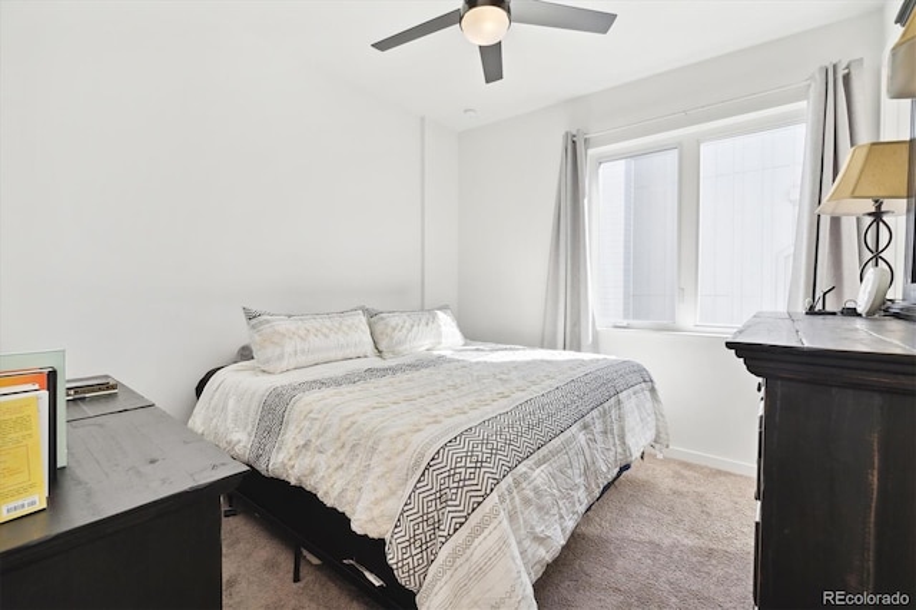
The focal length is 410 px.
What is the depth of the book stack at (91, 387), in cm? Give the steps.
Endpoints: (65, 390), (118, 383)
Actual span ≈ 18.6 cm
Apparent span = √((118 - 65)² + (390 - 383)²) = 53 px
Distance from the camera = focal length · actual span / apparent span = 410 · 18.6 / 53 = 143.9 cm
